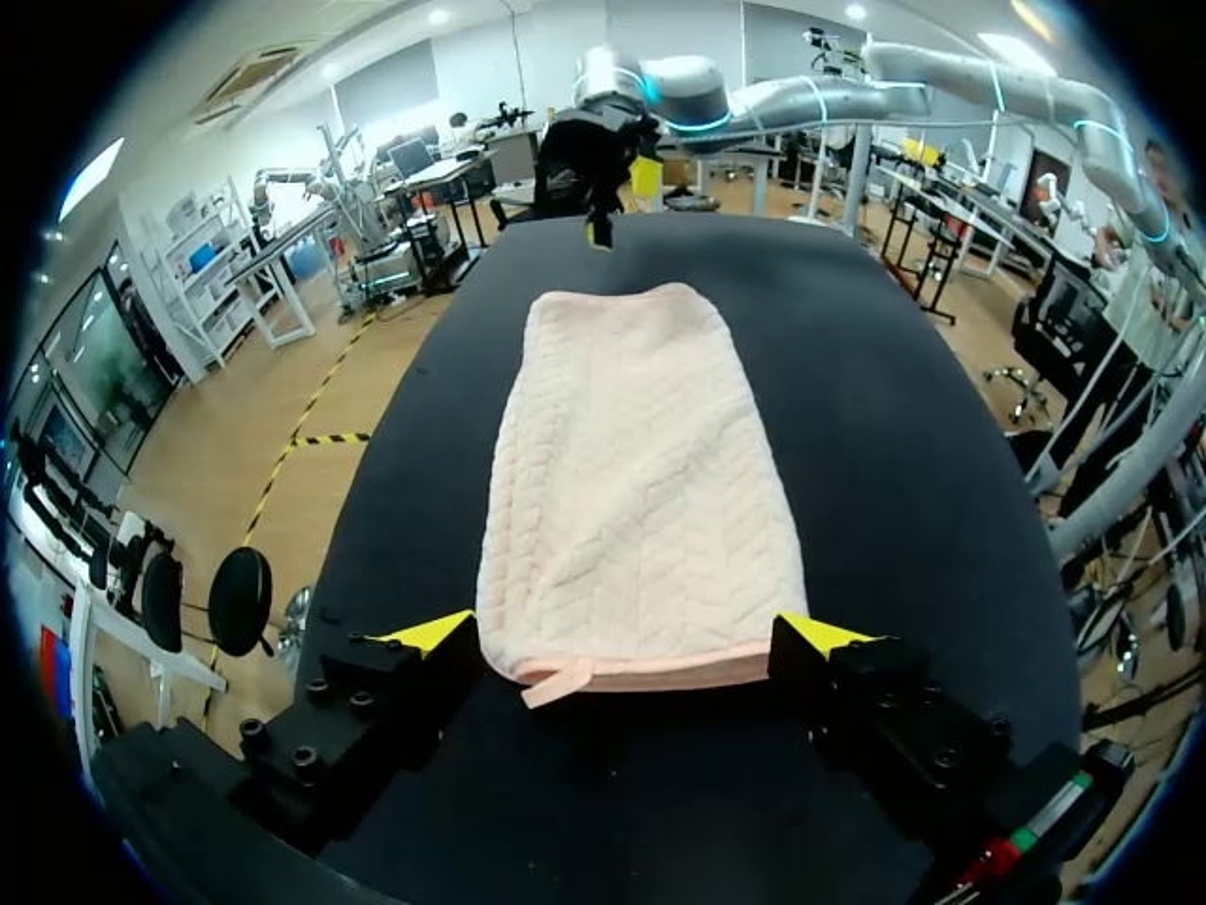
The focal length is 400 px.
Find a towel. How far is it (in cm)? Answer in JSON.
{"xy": [643, 566], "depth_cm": 22.2}
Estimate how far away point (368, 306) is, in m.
1.983
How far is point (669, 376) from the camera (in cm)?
32.0
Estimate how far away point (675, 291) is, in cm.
38.5
